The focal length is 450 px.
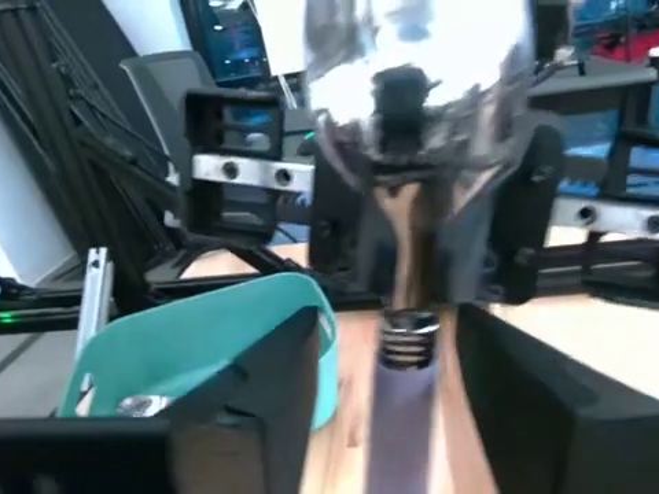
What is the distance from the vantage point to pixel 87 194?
479 mm

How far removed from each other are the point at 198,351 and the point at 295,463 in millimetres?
383

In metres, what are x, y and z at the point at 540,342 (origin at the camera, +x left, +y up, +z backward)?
(-0.039, -0.018, -0.081)

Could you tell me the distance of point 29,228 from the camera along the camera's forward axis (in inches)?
103.49

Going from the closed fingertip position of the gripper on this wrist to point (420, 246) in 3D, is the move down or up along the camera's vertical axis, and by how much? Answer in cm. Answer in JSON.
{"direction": "up", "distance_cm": 1.9}

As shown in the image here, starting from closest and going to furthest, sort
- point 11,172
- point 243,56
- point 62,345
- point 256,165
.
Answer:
1. point 256,165
2. point 62,345
3. point 11,172
4. point 243,56

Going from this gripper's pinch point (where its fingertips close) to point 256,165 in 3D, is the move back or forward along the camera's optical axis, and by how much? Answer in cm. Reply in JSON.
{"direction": "forward", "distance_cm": 5.2}

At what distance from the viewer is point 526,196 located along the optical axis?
5.07 inches

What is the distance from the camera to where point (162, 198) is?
18.31 inches

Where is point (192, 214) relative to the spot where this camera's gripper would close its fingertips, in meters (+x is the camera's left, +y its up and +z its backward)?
(0.067, 0.031, -0.064)

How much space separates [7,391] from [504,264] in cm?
56.5

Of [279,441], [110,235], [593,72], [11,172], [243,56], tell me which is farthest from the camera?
[243,56]

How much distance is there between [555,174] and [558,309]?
0.37 metres

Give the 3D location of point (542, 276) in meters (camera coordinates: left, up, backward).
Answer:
(-0.234, -0.032, -0.478)

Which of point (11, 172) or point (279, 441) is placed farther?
point (11, 172)

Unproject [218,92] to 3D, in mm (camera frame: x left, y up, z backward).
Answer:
(39, 54, -158)

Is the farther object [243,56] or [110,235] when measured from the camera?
[243,56]

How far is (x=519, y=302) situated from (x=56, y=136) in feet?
1.54

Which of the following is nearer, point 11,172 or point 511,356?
point 511,356

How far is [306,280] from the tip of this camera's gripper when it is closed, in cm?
31.2

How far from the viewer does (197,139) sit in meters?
0.17

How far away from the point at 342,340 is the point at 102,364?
22.0 centimetres

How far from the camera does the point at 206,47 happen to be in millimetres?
3206

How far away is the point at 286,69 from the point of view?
2650 mm

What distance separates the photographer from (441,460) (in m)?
0.32

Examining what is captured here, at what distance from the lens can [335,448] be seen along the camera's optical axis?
13.52 inches
